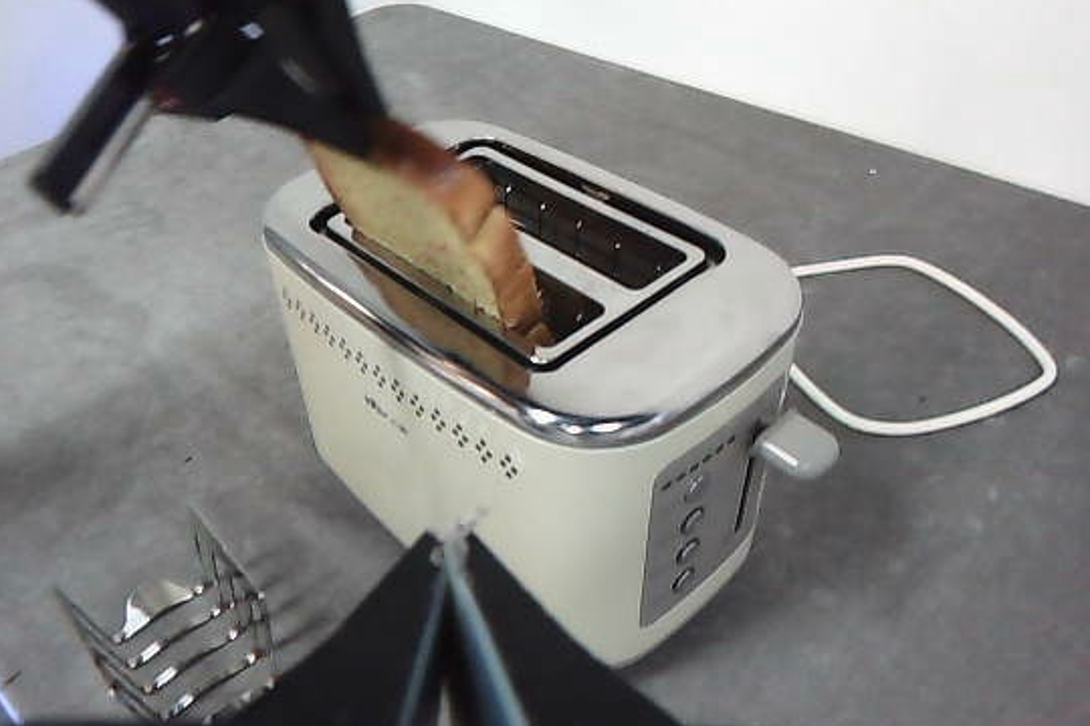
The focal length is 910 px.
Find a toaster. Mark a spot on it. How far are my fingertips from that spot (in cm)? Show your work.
Where the fingertips would meet: at (459, 551), depth ≈ 13.4 cm
Toaster: at (608, 450), depth ≈ 32.6 cm
Ahead = object depth - fingertip depth = 32.6 - 13.4 = 19.2 cm
Right of the fingertips ≈ 5.3 cm
Down from the fingertips ≈ 0.1 cm
Distance = √(ahead² + right² + down²) = √(19.2² + 5.3² + 0.1²) = 19.9 cm
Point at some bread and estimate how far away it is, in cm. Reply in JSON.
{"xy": [424, 202], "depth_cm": 33.8}
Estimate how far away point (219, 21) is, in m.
0.32
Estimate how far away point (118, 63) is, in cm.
33.4
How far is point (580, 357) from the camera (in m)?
0.35
